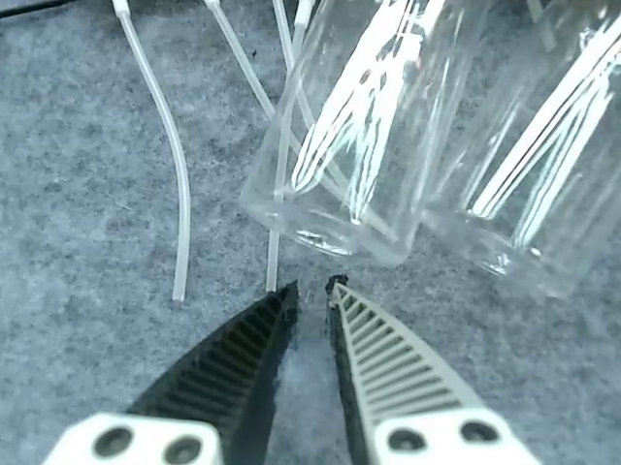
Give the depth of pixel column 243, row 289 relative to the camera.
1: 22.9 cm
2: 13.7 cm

2: 13.7 cm

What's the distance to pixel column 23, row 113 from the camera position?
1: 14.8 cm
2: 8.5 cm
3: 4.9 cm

1: 14.8 cm

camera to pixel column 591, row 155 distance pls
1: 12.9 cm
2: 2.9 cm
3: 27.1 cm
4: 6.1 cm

1: 12.9 cm

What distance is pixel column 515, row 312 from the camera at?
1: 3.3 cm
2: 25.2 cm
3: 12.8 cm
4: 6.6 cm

3: 12.8 cm

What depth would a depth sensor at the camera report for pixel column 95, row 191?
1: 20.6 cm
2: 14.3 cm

2: 14.3 cm

